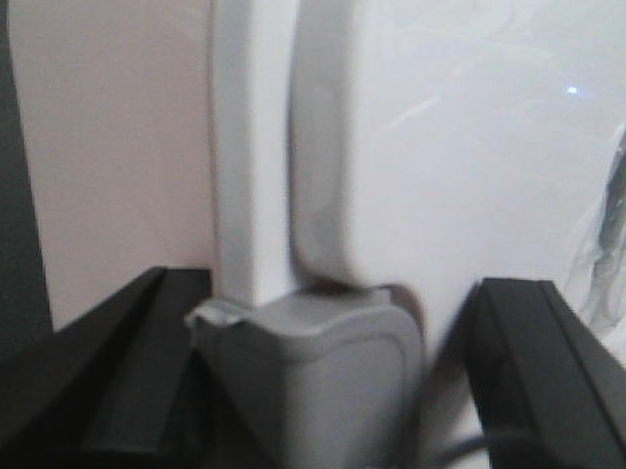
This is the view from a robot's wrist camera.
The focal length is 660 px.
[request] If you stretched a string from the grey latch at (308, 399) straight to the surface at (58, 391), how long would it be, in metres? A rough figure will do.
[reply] The distance is about 0.03 m.
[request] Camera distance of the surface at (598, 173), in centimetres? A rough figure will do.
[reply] 15 cm from the camera.
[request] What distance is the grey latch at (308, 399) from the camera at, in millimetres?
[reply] That's 86 mm.
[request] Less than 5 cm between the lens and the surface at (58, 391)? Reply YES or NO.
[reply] NO
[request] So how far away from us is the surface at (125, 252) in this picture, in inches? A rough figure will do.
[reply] 5 in or so.
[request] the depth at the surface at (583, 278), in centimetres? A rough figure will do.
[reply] Close to 17 cm.
